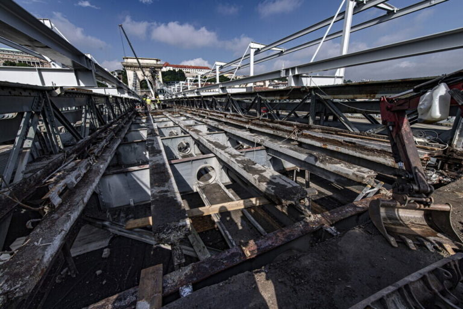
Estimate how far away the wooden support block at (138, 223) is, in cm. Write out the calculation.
Opposite edges: (124, 225), (152, 221)
Physical span ~ 40.1 cm
Span in the image = sqrt((152 - 124)**2 + (225 - 221)**2) = 28 px
Focal length ~ 180 px
Distance from the camera = focal length * physical span / span in the image = 180 * 40.1 / 28 = 257.8 cm
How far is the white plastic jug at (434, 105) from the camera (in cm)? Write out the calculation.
Opposite edges: (439, 83), (439, 121)
Physical span ~ 33.3 cm
Span in the image = 121 - 83 = 38 px
Distance from the camera = focal length * physical span / span in the image = 180 * 33.3 / 38 = 157.7 cm
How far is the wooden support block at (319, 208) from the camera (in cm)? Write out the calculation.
Opposite edges: (310, 201), (326, 211)
Physical span ~ 41.2 cm
Span in the image = sqrt((326 - 310)**2 + (211 - 201)**2) = 19 px
Distance from the camera = focal length * physical span / span in the image = 180 * 41.2 / 19 = 390.3 cm
